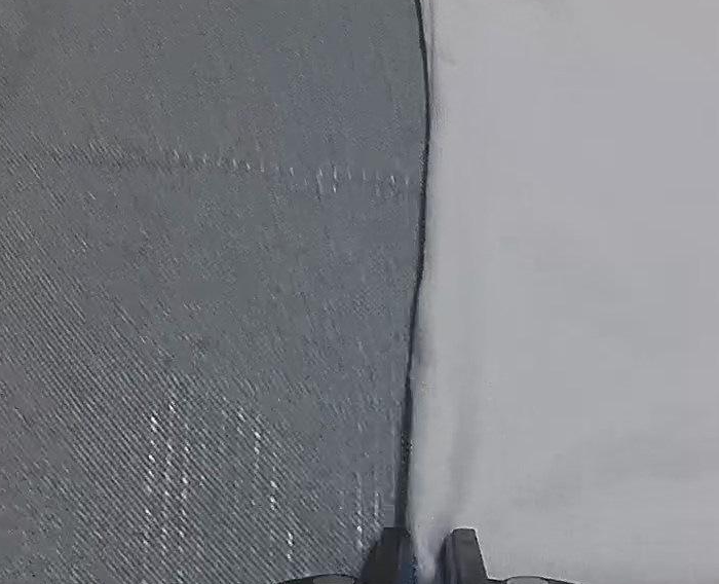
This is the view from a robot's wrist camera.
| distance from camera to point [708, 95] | 0.24 m |
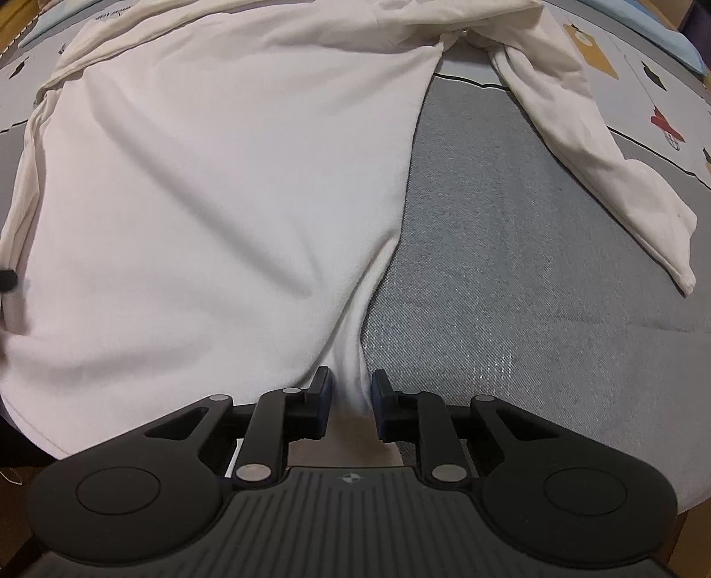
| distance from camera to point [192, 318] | 0.17 m |
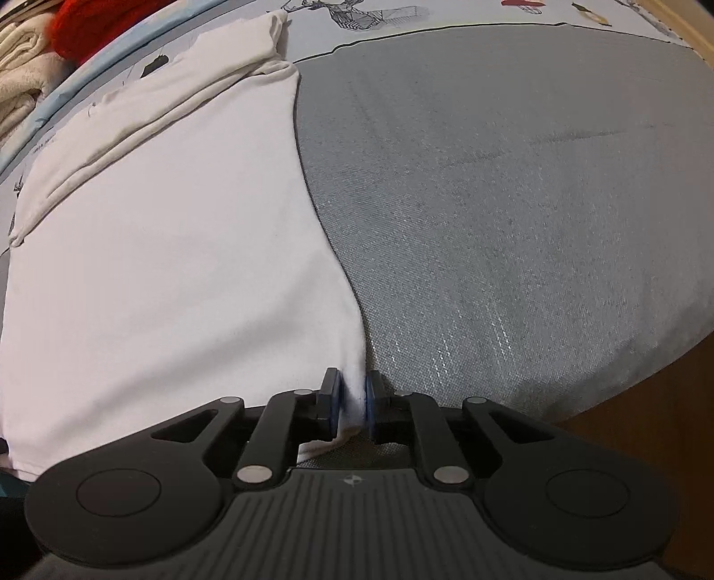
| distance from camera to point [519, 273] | 0.17 m |
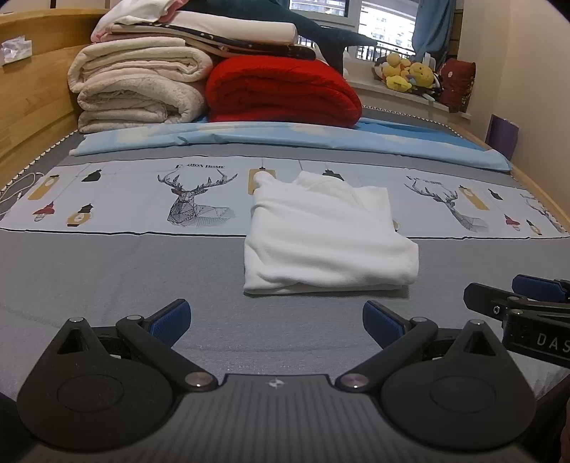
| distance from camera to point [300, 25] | 0.81 m |
